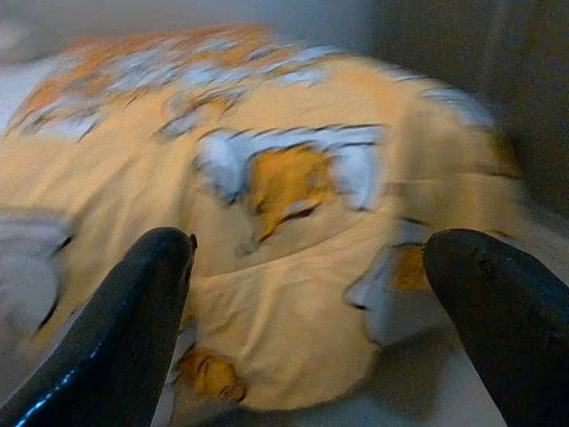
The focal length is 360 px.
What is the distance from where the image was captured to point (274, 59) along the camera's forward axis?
0.937 metres

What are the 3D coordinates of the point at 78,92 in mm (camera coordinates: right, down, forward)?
(-414, -237, 720)

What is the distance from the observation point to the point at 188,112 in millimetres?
598

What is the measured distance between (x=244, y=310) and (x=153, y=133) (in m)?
0.287

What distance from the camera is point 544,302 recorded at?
2.50 inches

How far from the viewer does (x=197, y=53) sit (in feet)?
3.298

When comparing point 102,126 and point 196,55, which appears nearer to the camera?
point 102,126

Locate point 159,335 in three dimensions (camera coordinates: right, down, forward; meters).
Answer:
(-0.027, 0.027, 0.076)

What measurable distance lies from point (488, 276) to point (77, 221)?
45.8 centimetres

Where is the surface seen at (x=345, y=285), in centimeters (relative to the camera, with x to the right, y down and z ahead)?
(8.6, 10.7, 51.5)

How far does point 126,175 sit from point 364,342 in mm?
409

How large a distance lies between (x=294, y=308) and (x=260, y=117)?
1.025ft

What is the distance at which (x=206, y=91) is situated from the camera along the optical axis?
2.323ft

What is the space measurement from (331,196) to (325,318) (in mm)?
171

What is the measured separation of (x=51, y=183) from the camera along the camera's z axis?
0.442 m

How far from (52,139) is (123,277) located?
523mm

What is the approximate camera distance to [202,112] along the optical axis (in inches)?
23.74

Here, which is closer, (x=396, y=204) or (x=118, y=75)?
(x=396, y=204)

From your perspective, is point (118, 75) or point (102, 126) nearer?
point (102, 126)

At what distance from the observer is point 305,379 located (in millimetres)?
511

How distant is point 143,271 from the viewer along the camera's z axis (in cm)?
7.5

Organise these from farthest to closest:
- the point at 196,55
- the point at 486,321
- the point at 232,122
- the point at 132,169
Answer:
the point at 196,55 > the point at 232,122 > the point at 132,169 > the point at 486,321

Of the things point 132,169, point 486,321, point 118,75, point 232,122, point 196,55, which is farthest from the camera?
point 196,55
